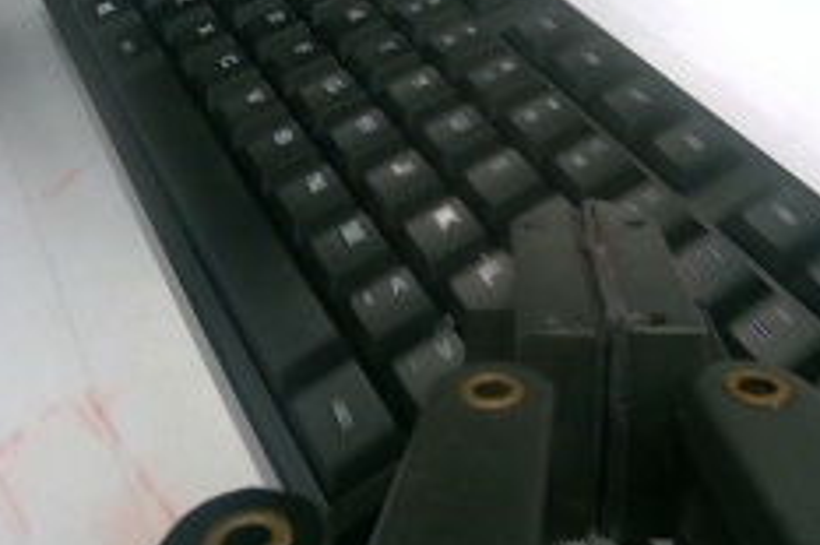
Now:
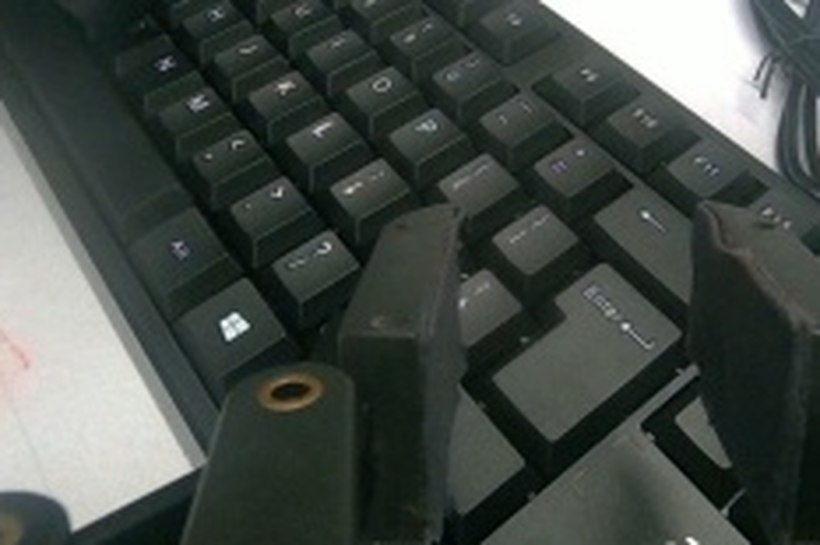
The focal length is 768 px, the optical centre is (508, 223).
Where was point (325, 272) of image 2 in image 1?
hidden
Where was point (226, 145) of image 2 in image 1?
[387, 287]
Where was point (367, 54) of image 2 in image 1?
[532, 179]
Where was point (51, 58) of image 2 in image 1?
[197, 169]
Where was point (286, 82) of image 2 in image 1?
[447, 211]
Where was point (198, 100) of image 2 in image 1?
[353, 228]
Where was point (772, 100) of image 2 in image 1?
out of view
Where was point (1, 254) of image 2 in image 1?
[145, 386]
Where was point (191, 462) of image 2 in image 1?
out of view
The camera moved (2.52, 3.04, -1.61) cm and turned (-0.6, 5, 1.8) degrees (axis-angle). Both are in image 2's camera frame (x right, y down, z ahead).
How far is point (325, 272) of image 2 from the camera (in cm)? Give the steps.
Match in image 1: hidden, so can't triangulate
Estimated depth: about 15.2 cm
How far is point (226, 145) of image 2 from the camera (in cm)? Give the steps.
Match in image 1: (387, 287)
Lens distortion: small
Corrected for the turn = (387, 287) rotated by (0.6, -5, -1.8) degrees = (319, 285)
Shift in y = 285 - 145 = 140 px
Pixels from centre = 285 - 223 = 62 px
Depth = (focal length * move down - pixels from centre * move ahead) / shift = (768 * 3.04 - 62 * (-1.61)) / 140 = (2334.72 - (-99.82)) / 140 = 2434.54 / 140 = 17.4 cm
